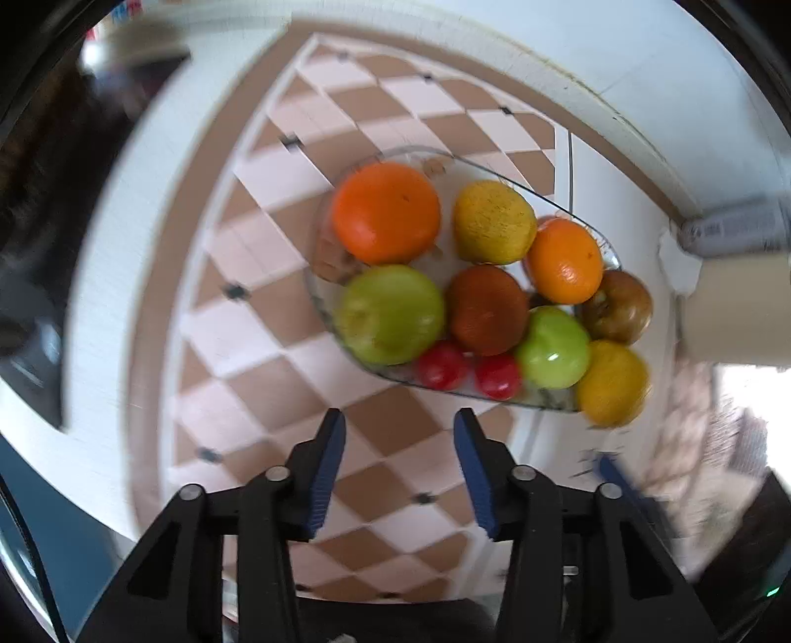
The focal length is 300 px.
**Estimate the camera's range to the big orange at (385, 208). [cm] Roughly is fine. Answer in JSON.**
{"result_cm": 14}

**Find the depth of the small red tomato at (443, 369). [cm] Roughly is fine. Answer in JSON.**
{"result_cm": 17}

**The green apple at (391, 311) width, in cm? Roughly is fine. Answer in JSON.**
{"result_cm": 5}

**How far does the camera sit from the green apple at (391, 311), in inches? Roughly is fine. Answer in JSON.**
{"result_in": 6}

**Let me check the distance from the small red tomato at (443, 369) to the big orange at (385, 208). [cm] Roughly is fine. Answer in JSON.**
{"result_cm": 9}

